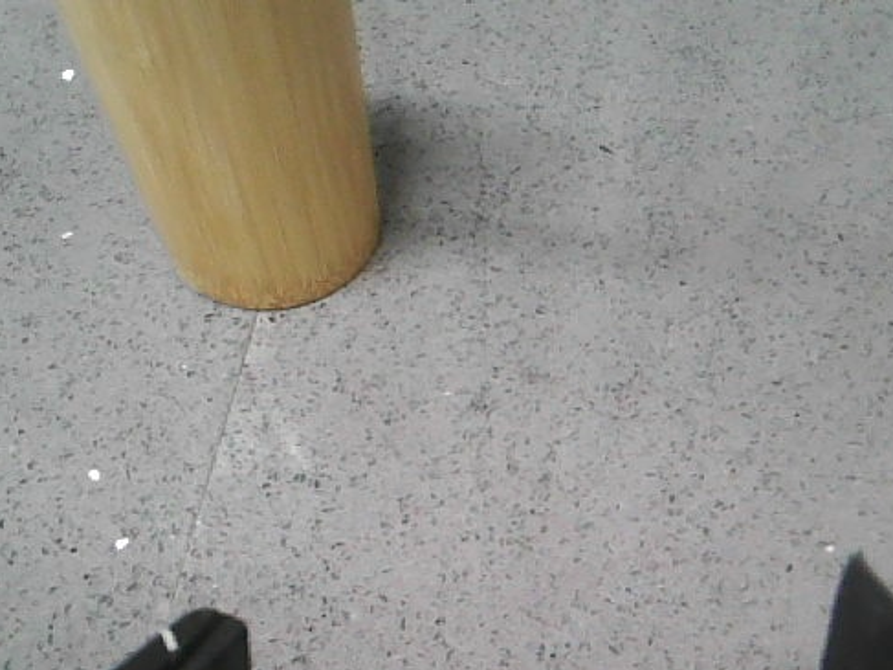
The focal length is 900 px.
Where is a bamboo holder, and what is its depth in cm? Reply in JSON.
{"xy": [233, 100], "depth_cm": 25.0}
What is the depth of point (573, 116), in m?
0.383
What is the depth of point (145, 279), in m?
0.335
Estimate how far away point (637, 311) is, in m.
0.331
